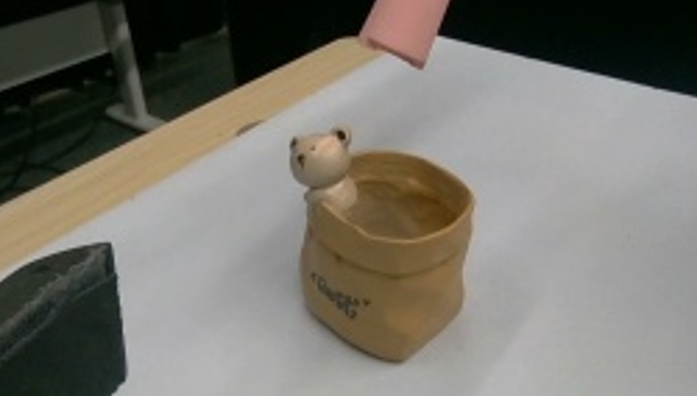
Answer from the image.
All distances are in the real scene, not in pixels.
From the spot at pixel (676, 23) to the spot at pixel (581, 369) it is 25.1 inches.
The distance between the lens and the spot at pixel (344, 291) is 11.1 inches.
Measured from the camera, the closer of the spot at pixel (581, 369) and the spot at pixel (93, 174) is the spot at pixel (581, 369).
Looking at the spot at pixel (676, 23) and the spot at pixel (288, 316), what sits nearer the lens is the spot at pixel (288, 316).
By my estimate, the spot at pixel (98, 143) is 73.0 inches from the camera.
